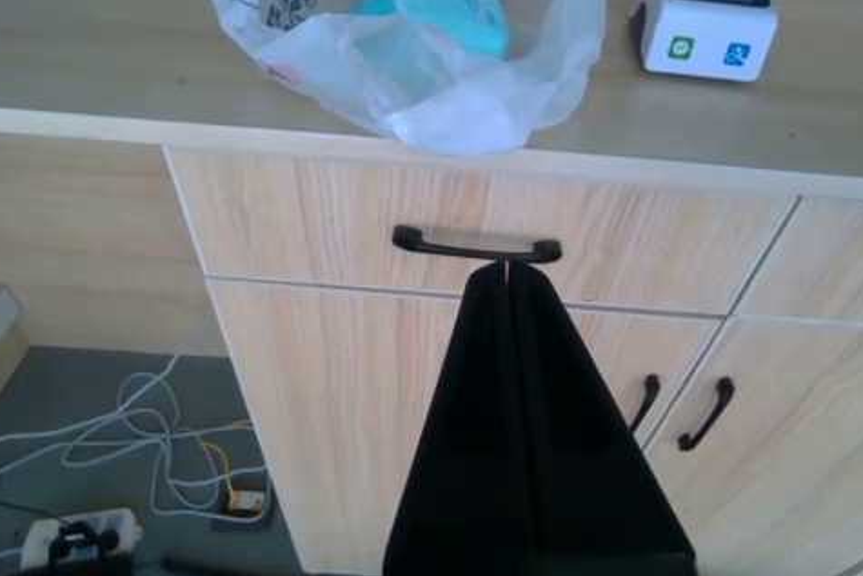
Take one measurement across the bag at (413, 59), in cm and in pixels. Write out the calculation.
Actual size ≈ 20.4 cm
Endpoints: (255, 59), (596, 59)
Size in the image = 596 - 255 = 341 px
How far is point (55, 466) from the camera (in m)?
1.221
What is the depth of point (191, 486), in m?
1.216
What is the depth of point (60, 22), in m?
0.454
